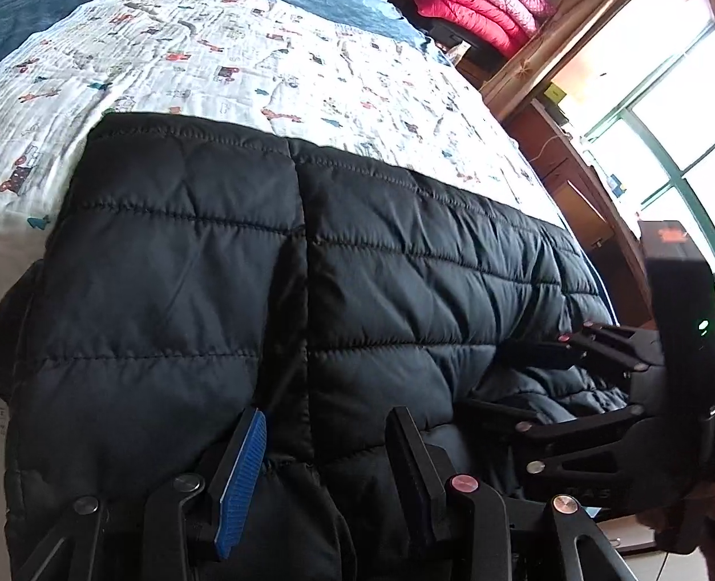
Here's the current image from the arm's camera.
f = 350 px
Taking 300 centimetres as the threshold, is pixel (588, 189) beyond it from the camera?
No.

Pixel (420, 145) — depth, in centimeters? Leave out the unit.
48.5

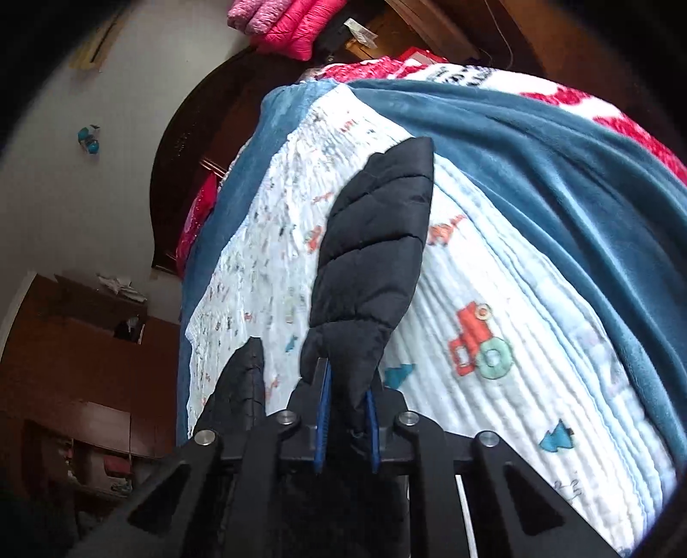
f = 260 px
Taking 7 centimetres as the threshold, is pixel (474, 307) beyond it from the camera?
Yes.

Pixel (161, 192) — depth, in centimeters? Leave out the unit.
156.0

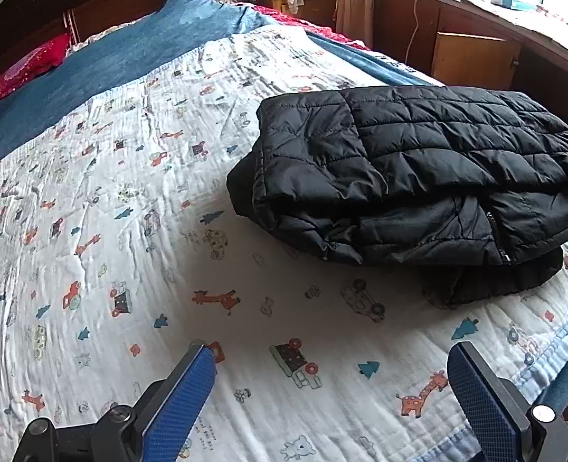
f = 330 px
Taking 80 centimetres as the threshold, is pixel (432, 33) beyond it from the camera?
Yes.

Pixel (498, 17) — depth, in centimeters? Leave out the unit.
86.6

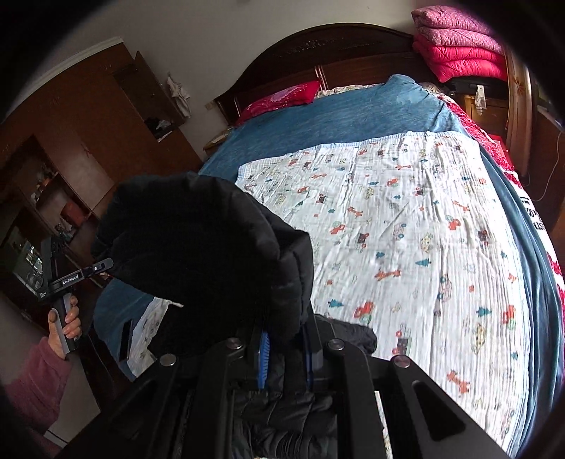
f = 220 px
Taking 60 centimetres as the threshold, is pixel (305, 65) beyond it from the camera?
Yes.

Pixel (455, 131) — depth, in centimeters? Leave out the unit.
52.4

